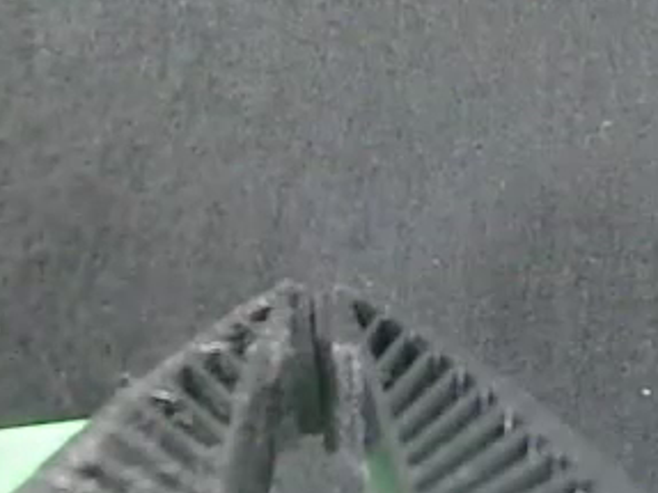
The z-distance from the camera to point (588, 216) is 7.0 inches.
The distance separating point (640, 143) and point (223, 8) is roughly 3.0 inches.
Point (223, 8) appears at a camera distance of 7.1 inches.
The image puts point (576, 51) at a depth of 7.1 inches.
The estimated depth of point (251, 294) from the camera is 6.8 inches.
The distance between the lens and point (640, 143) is 7.1 inches.
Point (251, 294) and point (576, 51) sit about 2.8 inches from each other.
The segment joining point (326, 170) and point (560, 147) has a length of 1.6 inches.
